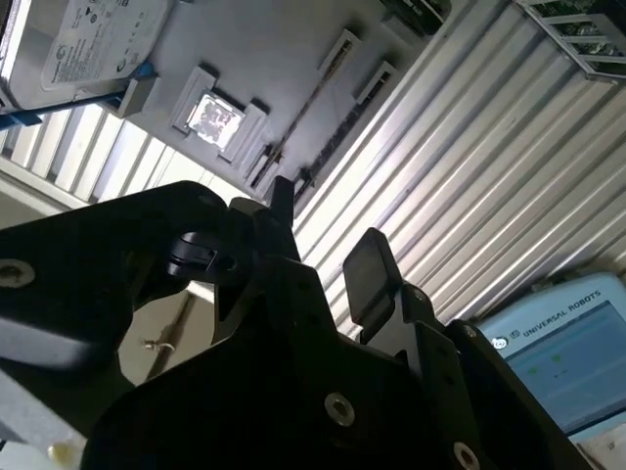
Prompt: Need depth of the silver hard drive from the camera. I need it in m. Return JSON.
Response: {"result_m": 0.188}

